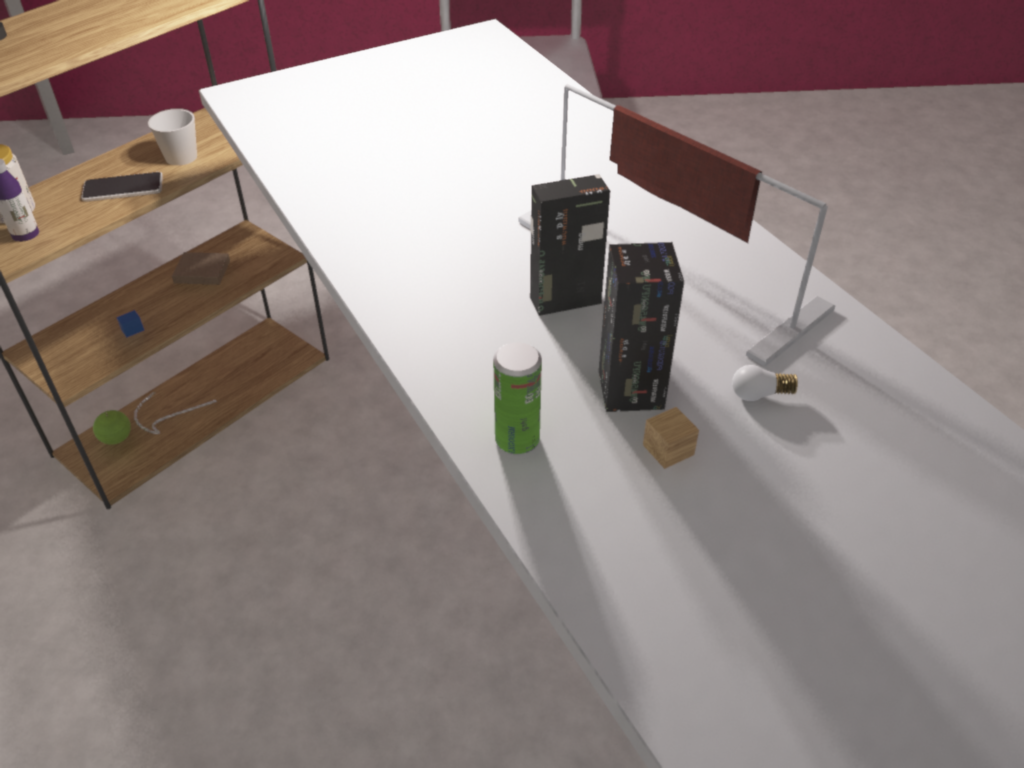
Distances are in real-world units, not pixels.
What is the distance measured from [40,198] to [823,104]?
8.784ft

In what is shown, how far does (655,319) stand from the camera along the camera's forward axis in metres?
1.06

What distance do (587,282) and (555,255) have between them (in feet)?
0.23

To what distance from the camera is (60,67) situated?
161.3 cm

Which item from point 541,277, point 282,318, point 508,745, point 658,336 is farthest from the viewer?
point 282,318

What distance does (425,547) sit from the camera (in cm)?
207.6

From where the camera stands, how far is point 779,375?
116.7 cm

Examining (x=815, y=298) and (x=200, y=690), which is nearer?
(x=815, y=298)

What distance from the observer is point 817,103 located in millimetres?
3482

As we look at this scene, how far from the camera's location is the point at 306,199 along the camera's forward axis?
1.50 meters

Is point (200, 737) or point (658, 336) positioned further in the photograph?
point (200, 737)

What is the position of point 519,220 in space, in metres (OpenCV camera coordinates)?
(0.011, -0.246, 1.445)

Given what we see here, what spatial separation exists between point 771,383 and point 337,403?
1446mm

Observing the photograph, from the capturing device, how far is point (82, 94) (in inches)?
132.22

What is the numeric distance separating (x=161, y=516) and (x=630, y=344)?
143.4 centimetres

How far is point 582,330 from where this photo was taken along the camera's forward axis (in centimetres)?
127.3

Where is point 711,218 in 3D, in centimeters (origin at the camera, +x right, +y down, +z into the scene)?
(26.6, -22.1, 128.1)
